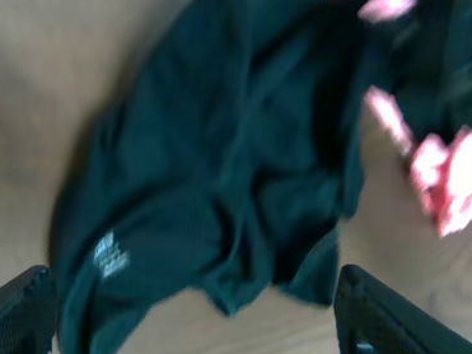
Input: please estimate depth for the garment located at (211, 177)
a. 37.0 cm b. 23.8 cm
Output: a.
Input: Sideways adjustment for the garment located at (211, 177)?
a. right: 2.1 cm b. left: 2.1 cm
Output: a.
